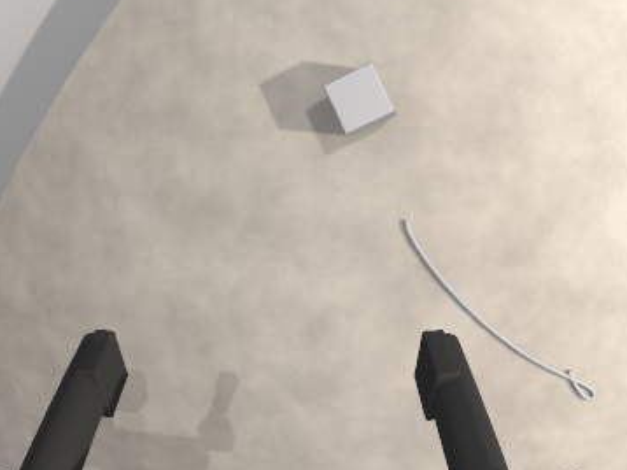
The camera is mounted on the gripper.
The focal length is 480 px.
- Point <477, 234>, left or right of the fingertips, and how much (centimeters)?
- About 17cm to the right.
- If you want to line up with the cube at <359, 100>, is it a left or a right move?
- right
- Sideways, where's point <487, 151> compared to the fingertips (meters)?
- About 0.18m to the right.
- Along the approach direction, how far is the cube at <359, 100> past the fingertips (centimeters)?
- 27cm ahead.
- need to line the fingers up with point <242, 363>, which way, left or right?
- Pretty sure it's left.
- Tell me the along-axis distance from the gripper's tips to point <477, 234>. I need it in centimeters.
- 25cm along the approach axis.
